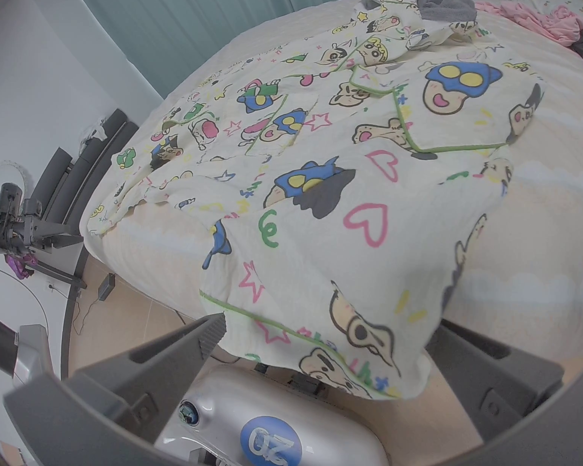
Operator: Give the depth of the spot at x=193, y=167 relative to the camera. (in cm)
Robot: 20.0 centimetres
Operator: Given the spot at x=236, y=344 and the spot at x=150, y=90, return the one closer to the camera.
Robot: the spot at x=236, y=344
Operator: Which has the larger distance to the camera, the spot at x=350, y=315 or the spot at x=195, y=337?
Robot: the spot at x=350, y=315
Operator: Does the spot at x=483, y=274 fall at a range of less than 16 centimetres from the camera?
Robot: yes
